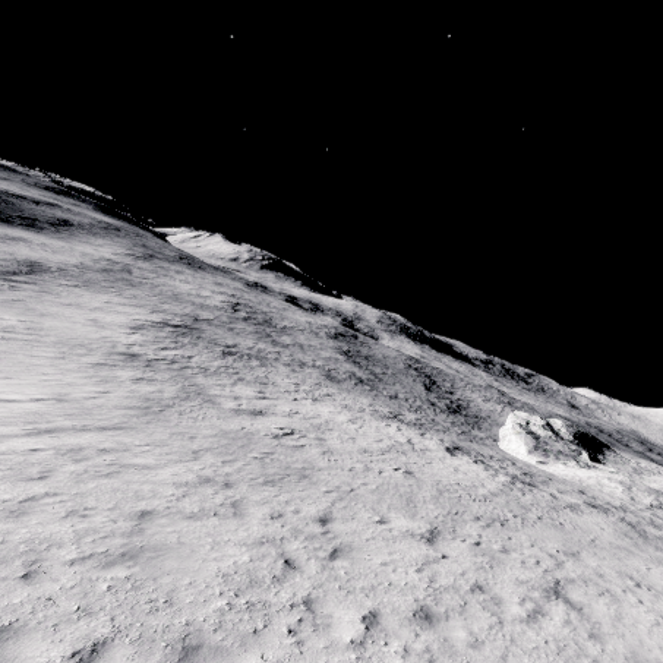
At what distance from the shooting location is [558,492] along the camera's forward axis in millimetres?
24394

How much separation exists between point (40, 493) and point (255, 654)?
6.17 meters

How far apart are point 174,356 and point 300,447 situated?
2252 cm

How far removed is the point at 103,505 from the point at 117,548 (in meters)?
1.83

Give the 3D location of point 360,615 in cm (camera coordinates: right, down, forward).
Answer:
(49, 472, 722)

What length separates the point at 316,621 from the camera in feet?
22.4

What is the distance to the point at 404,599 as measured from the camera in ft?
26.3

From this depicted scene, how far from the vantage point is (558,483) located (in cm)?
2892

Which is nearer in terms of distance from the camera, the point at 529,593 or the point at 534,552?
the point at 529,593

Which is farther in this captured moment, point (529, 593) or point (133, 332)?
point (133, 332)

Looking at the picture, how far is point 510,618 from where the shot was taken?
8.13 m

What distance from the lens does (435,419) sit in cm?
5210

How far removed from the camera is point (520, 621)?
8.10 metres

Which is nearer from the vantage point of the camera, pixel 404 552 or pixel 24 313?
pixel 404 552

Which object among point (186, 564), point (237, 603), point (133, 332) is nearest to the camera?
point (237, 603)

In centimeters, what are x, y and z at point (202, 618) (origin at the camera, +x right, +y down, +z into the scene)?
(-184, 413, 636)

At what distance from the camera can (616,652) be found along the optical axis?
25.2 feet

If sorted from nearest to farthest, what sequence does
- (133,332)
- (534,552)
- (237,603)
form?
1. (237,603)
2. (534,552)
3. (133,332)

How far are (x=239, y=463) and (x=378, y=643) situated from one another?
874 centimetres

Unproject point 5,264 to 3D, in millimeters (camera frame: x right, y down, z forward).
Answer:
(-36895, -7103, 56575)

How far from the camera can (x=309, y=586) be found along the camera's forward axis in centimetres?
783

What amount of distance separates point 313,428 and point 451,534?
12749 mm

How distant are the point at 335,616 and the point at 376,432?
21946mm
